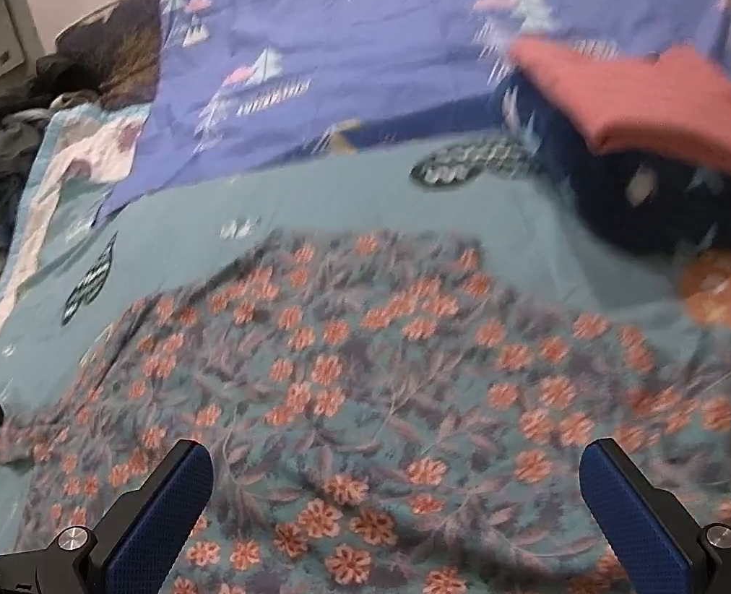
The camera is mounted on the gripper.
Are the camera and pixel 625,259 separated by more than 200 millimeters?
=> yes
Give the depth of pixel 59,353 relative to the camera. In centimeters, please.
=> 52.4 centimeters
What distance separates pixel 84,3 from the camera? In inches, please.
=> 43.7 inches
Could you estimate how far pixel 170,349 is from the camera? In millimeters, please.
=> 328 millimeters
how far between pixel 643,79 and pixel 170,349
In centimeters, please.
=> 43.6 centimeters
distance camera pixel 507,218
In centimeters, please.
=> 35.5 centimeters
